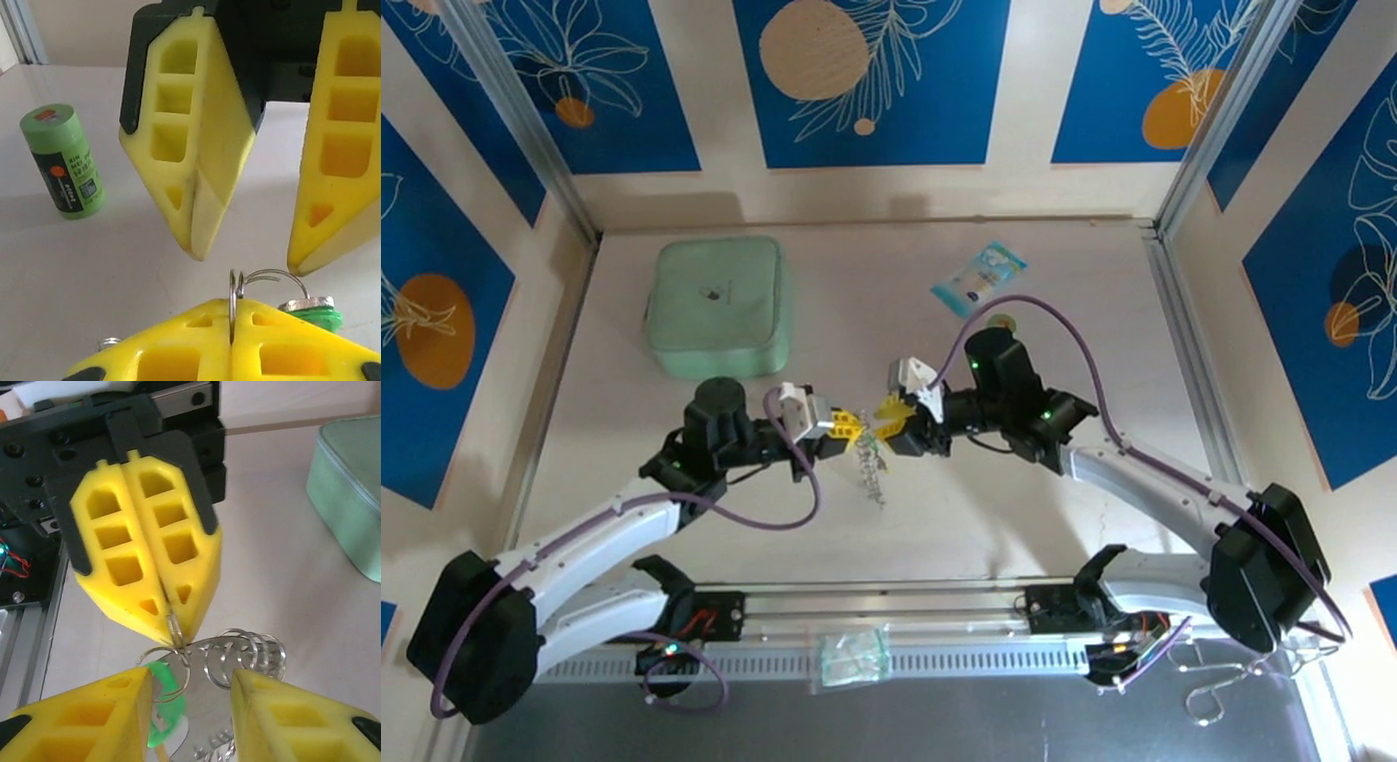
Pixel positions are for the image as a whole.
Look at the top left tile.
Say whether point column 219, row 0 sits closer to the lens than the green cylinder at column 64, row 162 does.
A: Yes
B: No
A
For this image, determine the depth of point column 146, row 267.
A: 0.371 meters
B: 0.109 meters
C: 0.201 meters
A
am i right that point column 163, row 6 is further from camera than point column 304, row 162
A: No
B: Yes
B
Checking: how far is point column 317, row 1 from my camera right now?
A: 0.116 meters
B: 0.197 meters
A
